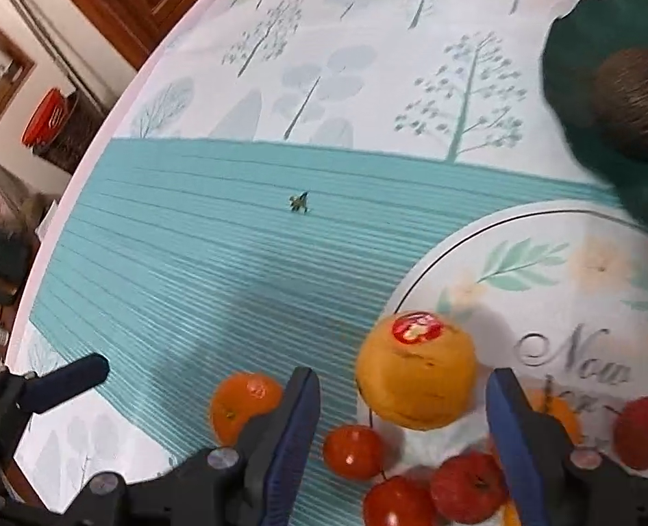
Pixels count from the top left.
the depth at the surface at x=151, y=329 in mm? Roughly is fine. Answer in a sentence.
The surface at x=151, y=329 appears at a camera distance of 292 millimeters.
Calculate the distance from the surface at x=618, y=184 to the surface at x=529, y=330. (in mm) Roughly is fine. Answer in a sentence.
Measured in 3D, the distance from the surface at x=618, y=184 to the surface at x=529, y=330 is 88 millimeters.
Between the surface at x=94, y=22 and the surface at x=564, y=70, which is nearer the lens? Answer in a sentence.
Comparing the surface at x=564, y=70 with the surface at x=94, y=22, the nearer to the camera is the surface at x=564, y=70.
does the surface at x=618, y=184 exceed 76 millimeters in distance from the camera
yep
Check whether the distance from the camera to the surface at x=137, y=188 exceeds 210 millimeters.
yep
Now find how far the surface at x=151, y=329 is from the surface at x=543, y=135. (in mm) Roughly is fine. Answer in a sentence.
The surface at x=543, y=135 and the surface at x=151, y=329 sit about 299 millimeters from each other.
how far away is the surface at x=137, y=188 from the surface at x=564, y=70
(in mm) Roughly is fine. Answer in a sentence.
Measured point to point, the surface at x=564, y=70 and the surface at x=137, y=188 are 368 millimeters apart.
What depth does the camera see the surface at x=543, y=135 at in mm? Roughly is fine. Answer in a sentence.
The distance between the lens and the surface at x=543, y=135 is 219 millimeters.
